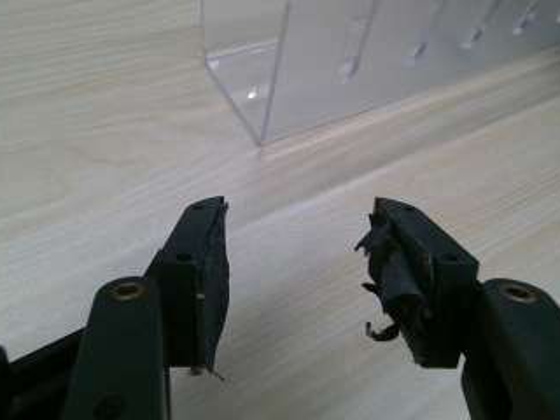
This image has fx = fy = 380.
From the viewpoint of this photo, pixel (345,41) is 14.3 cm away.
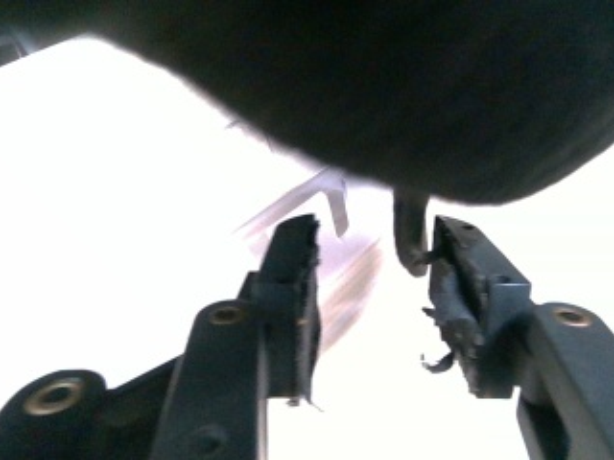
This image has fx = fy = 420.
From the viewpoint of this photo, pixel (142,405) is 6.4 cm away.
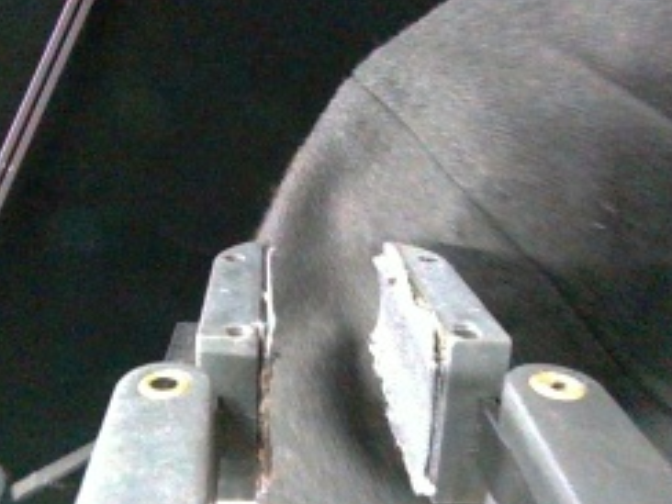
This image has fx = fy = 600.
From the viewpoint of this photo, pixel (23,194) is 104.4 cm away.
